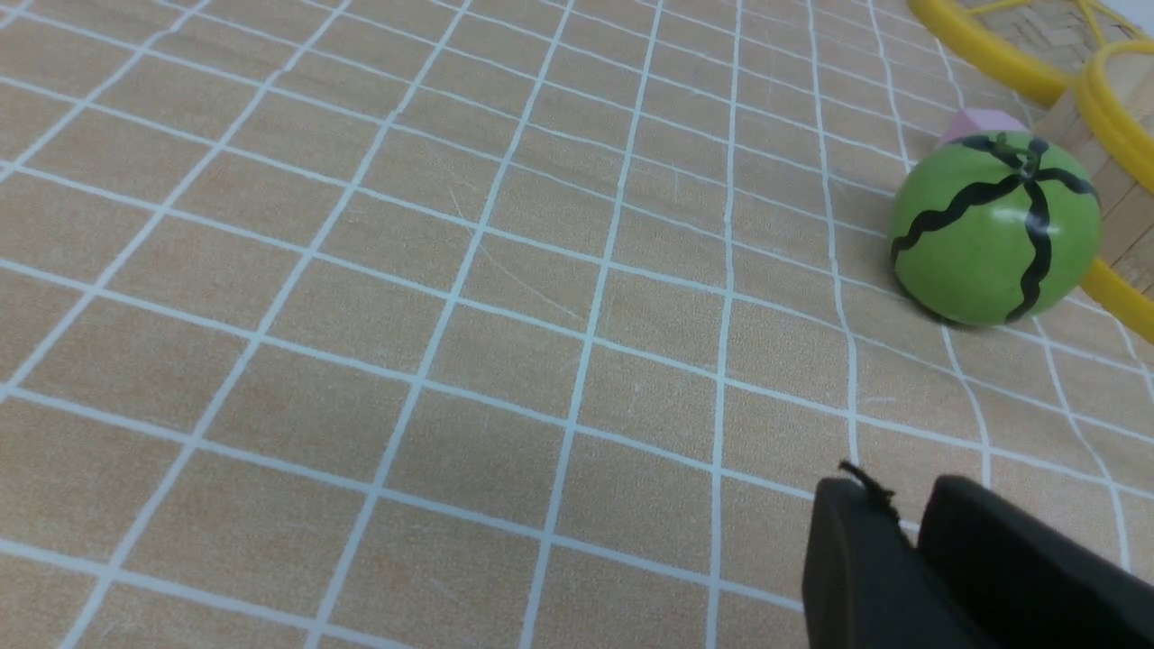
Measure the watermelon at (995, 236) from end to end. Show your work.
Physical span ≈ 7.3 cm
Edge pixels: (995, 132), (995, 324)
Span in the image = 324 − 132 = 192 px
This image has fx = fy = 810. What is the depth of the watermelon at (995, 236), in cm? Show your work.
Distance from the camera = focal length × physical span / span in the image = 810 × 7.3 / 192 = 30.8 cm
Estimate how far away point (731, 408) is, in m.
0.270
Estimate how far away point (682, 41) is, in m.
0.447
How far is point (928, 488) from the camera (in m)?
0.270
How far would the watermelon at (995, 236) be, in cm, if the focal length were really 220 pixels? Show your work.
Distance from the camera = focal length × physical span / span in the image = 220 × 7.3 / 192 = 8.4 cm
